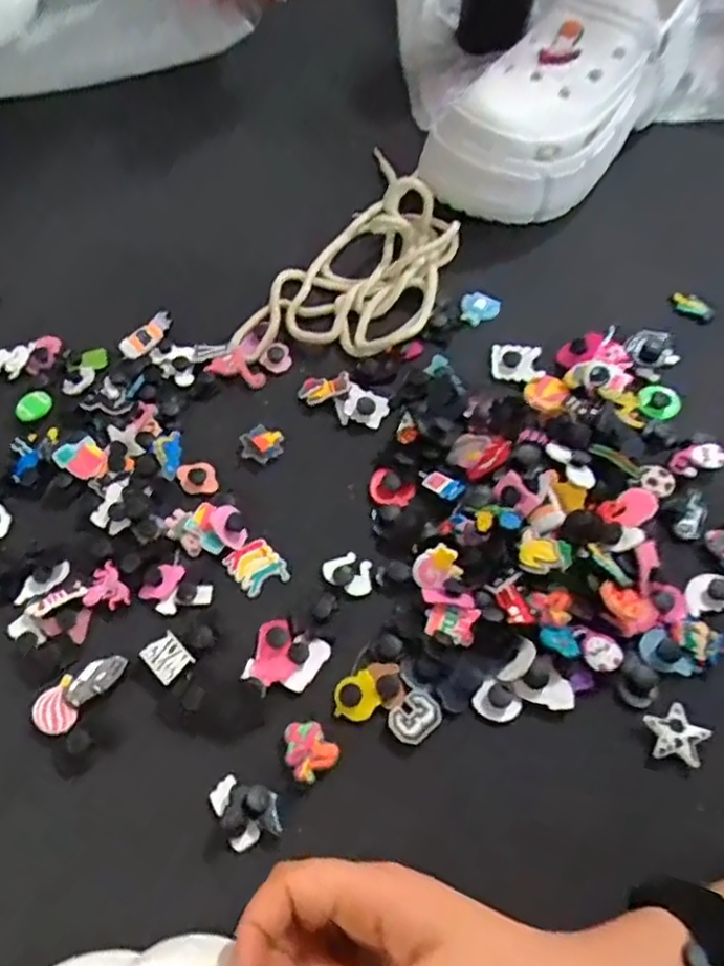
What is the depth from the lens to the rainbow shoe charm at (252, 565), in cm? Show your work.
Opposite edges: (234, 580), (280, 556)
Actual size across the view ≈ 3.0 cm
Size in the image = √((280 - 234)² + (580 - 556)²) = 52 px
Focal length ≈ 710 px
Depth = focal length × actual size / size in the image = 710 × 3.0 / 52 = 41.0 cm
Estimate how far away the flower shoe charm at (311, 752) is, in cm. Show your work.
Opposite edges: (311, 721), (311, 784)
Actual size across the view ≈ 3.1 cm
Size in the image = 784 - 721 = 63 px
Depth = focal length × actual size / size in the image = 710 × 3.1 / 63 = 34.9 cm
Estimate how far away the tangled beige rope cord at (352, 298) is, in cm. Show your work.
Opposite edges: (382, 153), (230, 351)
Actual size across the view ≈ 17.6 cm
Size in the image = √((382 - 230)² + (351 - 153)²) = 250 px
Depth = focal length × actual size / size in the image = 710 × 17.6 / 250 = 50.0 cm
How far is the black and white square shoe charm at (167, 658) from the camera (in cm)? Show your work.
Opposite edges: (147, 644), (176, 678)
Actual size across the view ≈ 2.4 cm
Size in the image = √((176 - 147)² + (678 - 644)²) = 45 px
Depth = focal length × actual size / size in the image = 710 × 2.4 / 45 = 37.9 cm
